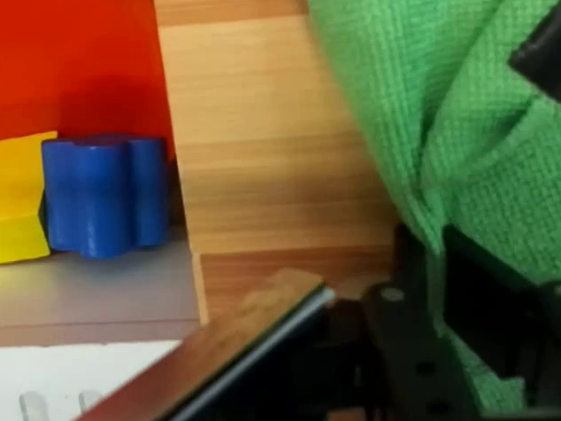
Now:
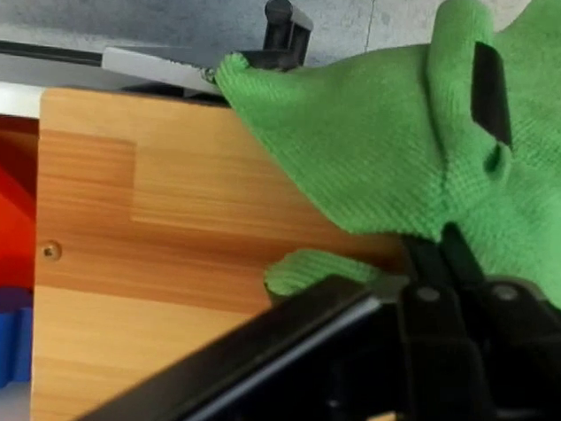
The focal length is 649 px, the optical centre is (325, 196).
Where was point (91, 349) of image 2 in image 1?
[261, 116]
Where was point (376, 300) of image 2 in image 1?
on the gripper
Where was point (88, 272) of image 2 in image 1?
out of view
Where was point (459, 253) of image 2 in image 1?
on the gripper
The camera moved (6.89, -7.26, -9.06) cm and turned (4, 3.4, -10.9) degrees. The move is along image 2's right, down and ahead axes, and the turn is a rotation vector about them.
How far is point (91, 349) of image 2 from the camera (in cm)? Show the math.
Match in image 1: (261, 116)
Lens distortion: small
With the camera's turn undone = (261, 116) rotated by (-4, -3.4, 10.9) degrees = (235, 147)
Shift in y = 147 - 349 = -202 px
Pixels from centre = 147 - 196 = -49 px
Depth = (focal length * move down - pixels from centre * move ahead) / shift = (649 * (-7.26) - (-49) * (-9.06)) / (-202) = (-4711.74 - 443.94) / (-202) = -5155.68 / (-202) = 25.5 cm
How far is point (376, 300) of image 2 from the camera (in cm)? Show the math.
Match in image 1: it moves with the camera, so can't triangulate
Depth by eye ≈ 12.5 cm
